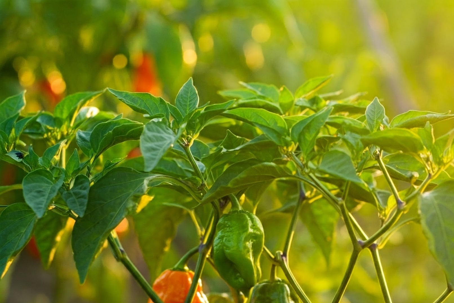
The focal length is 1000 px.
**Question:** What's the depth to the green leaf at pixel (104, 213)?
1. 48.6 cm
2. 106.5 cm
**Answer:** 1

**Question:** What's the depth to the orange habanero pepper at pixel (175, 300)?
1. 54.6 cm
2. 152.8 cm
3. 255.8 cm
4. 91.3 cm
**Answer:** 1

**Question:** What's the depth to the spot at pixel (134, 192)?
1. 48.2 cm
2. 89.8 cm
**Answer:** 1

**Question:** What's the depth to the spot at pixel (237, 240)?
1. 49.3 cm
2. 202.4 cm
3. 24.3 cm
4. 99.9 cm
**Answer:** 1

